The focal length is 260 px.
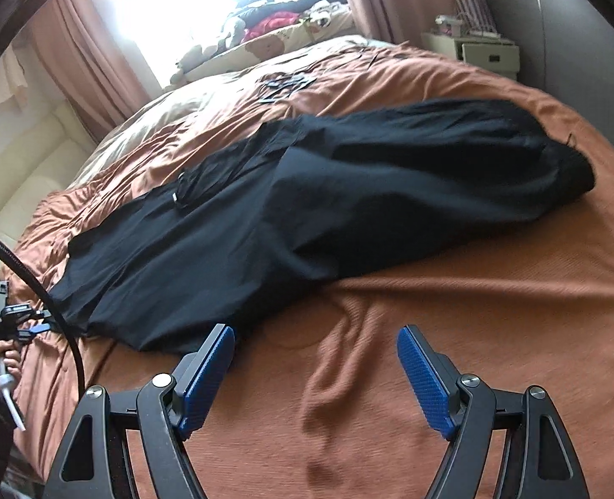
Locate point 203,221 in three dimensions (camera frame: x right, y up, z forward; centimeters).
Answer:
(-10.7, 3.0, 26.3)

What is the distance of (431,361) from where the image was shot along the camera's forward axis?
8.1 cm

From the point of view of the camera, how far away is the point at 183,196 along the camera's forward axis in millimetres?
316

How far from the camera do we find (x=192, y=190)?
12.41 inches

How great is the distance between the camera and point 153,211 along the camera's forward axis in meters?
0.33

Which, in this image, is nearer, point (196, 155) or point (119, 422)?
point (119, 422)

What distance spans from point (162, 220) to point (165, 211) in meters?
0.02

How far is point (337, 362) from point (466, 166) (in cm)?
18.5

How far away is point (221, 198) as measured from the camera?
10.52 inches

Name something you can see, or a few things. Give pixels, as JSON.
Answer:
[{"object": "pale quilt", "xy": [182, 101]}, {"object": "pants", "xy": [309, 212]}, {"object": "small bedside cabinet", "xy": [484, 54]}, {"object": "black cable", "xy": [67, 331]}]

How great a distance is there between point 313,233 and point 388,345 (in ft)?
0.30

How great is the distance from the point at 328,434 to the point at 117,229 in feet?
1.35

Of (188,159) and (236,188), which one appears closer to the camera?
(236,188)

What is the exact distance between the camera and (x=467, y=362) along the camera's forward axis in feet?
0.45

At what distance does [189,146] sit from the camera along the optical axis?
0.41 meters

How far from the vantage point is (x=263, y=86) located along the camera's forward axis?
1.724ft

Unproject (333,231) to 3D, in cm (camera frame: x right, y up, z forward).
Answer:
(1.8, 1.2, 18.4)

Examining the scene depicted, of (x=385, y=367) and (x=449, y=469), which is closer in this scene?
(x=449, y=469)
